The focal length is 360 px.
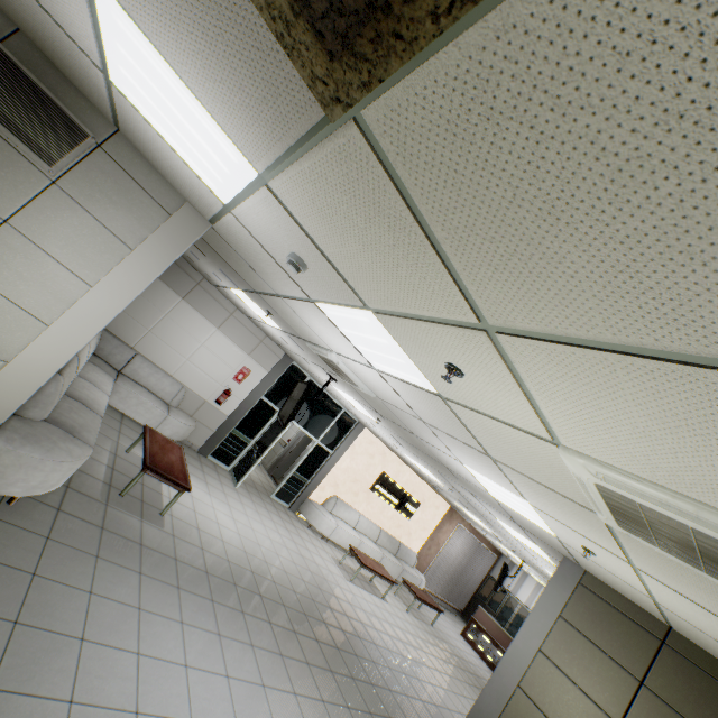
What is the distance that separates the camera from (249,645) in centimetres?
425

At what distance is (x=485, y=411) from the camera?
2.48 metres

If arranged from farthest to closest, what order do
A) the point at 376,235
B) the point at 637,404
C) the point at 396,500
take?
1. the point at 396,500
2. the point at 376,235
3. the point at 637,404

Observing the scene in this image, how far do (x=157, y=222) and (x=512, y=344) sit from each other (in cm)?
342

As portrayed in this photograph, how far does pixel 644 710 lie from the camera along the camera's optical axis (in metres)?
3.80

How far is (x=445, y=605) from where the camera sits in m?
15.4

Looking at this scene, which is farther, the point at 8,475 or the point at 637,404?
the point at 8,475

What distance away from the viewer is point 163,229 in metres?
3.43

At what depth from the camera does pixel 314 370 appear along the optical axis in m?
8.13

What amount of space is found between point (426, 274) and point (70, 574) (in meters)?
4.16

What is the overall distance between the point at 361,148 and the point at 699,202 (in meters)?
0.93

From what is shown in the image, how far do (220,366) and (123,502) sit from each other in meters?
4.34

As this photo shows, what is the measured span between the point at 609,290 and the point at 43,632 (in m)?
4.18

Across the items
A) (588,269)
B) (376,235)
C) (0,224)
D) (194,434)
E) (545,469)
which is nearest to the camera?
(588,269)

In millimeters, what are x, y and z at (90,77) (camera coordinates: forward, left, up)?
(2521, 1887, 1974)

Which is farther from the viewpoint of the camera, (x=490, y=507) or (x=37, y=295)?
(x=490, y=507)

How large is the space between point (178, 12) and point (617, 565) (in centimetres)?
501

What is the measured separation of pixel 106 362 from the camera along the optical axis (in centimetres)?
738

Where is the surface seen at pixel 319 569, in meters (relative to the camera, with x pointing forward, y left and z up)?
(8.12, 0.90, -4.76)

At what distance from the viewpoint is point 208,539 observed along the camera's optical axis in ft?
18.6

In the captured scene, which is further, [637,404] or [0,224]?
[0,224]

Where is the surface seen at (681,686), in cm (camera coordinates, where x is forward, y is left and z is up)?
(376, -338, -343)

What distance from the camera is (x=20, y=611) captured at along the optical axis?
2.71 meters
